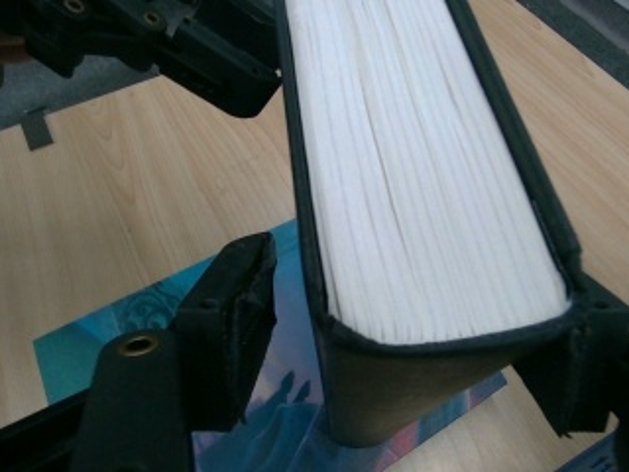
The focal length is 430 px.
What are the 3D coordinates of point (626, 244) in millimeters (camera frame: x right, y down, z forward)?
(250, 7, 322)

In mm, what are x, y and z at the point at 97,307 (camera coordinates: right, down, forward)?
(-158, 53, 323)

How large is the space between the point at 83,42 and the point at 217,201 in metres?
0.234

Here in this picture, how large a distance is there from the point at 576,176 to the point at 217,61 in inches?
13.14

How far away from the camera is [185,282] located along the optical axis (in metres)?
0.286

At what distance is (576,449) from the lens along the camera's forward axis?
25.5 cm

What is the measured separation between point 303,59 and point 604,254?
1.076 feet

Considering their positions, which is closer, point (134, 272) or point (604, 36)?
point (134, 272)

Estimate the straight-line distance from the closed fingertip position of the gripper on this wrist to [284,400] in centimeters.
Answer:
16.9

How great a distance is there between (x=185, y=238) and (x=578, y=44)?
4.940ft

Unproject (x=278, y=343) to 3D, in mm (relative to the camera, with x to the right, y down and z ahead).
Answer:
(-22, 67, 268)

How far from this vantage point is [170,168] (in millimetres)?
385

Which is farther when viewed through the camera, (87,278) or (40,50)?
(87,278)

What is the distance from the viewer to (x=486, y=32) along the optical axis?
456 mm

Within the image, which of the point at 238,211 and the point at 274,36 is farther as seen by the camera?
the point at 238,211

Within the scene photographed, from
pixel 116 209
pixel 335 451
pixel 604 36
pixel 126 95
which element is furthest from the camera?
pixel 604 36

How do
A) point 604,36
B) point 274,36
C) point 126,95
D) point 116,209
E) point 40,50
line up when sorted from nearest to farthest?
point 40,50, point 274,36, point 116,209, point 126,95, point 604,36

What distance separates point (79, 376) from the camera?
0.857ft

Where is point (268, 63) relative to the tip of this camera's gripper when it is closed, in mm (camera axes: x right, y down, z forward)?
(-38, -85, 80)

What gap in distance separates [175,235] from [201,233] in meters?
0.020

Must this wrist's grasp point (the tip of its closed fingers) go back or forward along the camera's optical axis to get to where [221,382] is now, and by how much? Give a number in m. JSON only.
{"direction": "back", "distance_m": 0.040}

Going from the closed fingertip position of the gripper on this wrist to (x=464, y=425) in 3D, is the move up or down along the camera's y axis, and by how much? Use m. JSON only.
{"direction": "down", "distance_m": 0.114}

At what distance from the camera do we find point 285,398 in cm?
25.2

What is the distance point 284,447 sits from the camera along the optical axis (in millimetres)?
239

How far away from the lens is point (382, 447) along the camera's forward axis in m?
0.236

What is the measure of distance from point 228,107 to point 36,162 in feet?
1.022

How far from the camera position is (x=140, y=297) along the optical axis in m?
0.282
